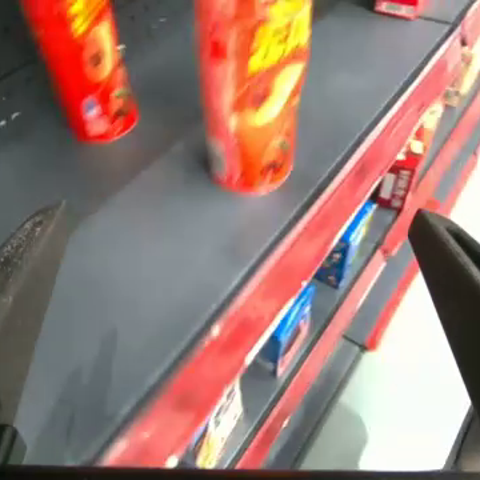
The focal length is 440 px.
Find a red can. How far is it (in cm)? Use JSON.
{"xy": [74, 26], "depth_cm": 33.7}
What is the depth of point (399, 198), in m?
0.842
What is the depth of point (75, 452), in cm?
25.4
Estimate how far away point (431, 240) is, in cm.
11.3
